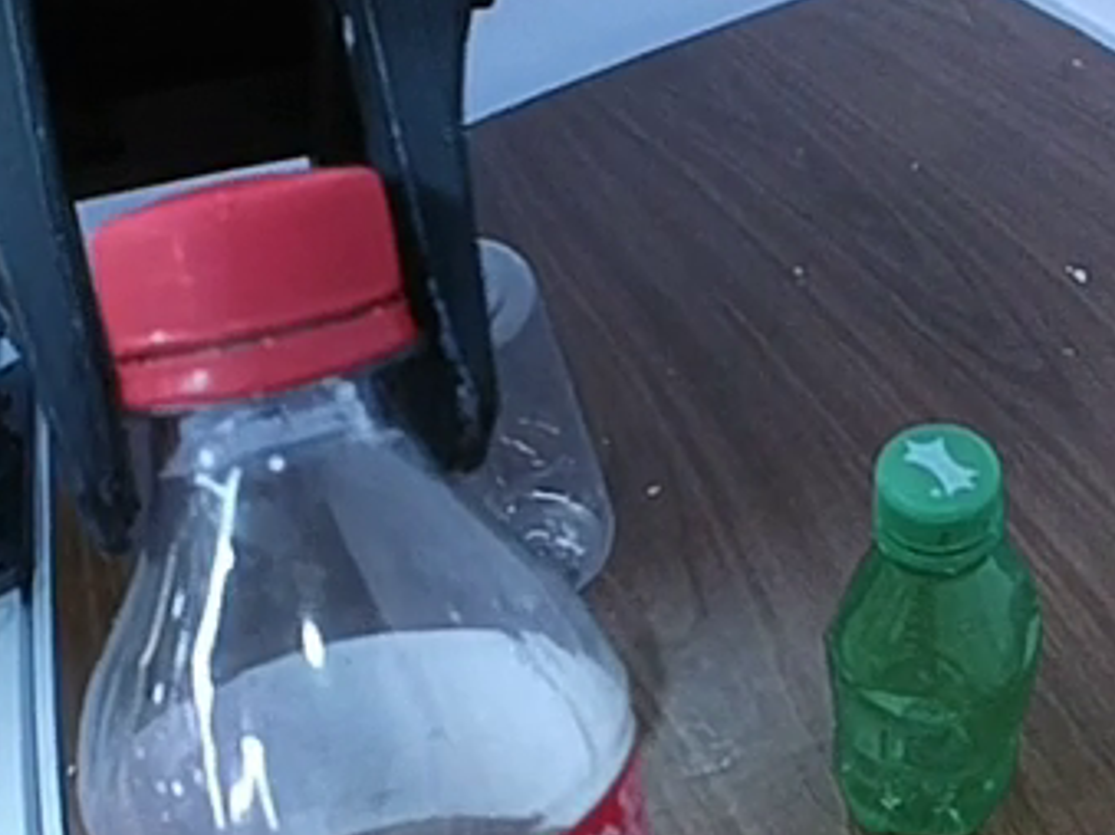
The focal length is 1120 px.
### If the arm's fingers were set just wide enough for the green bottle located at x=932, y=645, would they be too narrow for the red cap located at x=245, y=287? Return JSON.
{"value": "no"}

### Subtracting the camera distance of the red cap located at x=245, y=287 from that of the green bottle located at x=932, y=645, is the result positive or negative? Return JSON.
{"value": "positive"}

### In a swap of the red cap located at x=245, y=287 and the green cap located at x=939, y=475, is the green cap located at x=939, y=475's trip across the image toward the right or left? Return JSON.
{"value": "left"}

### Loading items starting from the right side of the image, is the green cap located at x=939, y=475 loaded before or after the red cap located at x=245, y=287? Return JSON.
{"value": "before"}

### In a nearest-first ordering of the green bottle located at x=932, y=645 and the red cap located at x=245, y=287 by distance from the camera, would placing the red cap located at x=245, y=287 second be correct or wrong? Return JSON.
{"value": "wrong"}

